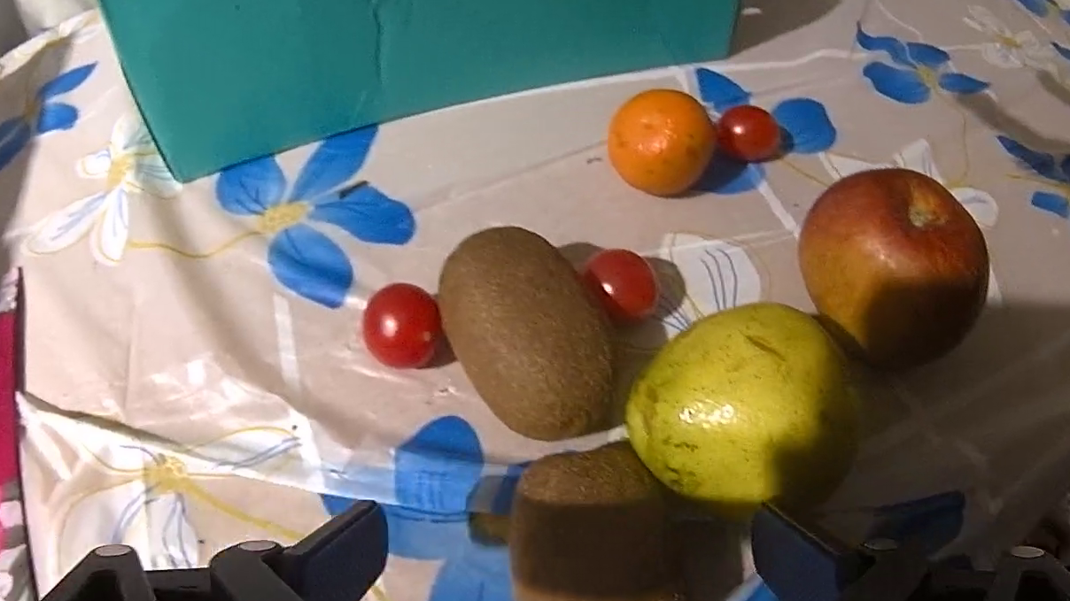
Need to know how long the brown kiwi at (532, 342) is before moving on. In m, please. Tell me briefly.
Looks like 0.070 m.

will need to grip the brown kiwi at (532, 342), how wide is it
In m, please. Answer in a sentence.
That'd be about 0.043 m.

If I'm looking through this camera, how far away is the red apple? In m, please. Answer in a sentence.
It's 0.184 m away.

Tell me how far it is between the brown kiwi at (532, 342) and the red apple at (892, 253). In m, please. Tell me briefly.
roughly 0.112 m

